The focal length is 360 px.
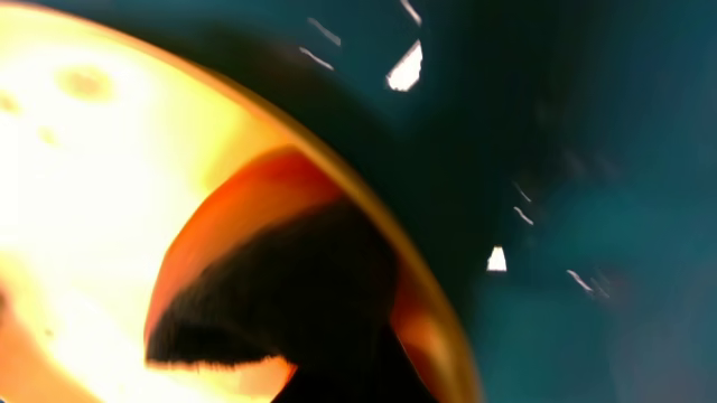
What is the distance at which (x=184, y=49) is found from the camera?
3.45 inches

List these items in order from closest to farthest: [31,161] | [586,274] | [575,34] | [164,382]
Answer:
[575,34] < [586,274] < [31,161] < [164,382]

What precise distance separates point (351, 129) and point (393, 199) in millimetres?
20

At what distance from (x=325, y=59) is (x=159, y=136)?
5.3 centimetres

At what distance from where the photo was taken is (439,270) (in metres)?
0.095

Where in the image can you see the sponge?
(269, 292)

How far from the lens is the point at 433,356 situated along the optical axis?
0.107 m

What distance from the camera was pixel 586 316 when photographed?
0.296 feet

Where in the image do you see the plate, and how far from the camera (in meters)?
(91, 168), 0.110 meters

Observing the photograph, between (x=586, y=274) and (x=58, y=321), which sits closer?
(x=586, y=274)

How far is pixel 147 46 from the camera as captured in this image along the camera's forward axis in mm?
89

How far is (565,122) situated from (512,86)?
13 mm

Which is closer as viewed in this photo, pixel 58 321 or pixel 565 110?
pixel 565 110

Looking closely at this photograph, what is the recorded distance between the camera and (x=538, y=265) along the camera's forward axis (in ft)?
0.286

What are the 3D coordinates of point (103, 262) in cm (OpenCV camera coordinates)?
(-9.0, 2.2, 12.9)

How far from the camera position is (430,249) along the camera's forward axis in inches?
3.67

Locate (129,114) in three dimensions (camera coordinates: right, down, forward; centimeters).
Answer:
(-6.2, -2.3, 9.9)

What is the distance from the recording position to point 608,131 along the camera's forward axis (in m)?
0.070

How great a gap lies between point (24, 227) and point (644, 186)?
0.184m
